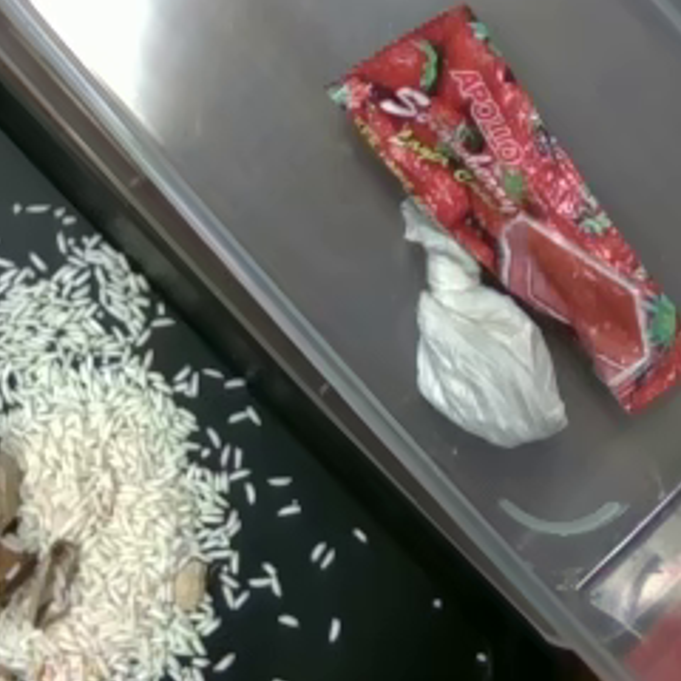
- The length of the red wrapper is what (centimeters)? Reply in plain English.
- I'd say 13.4cm.
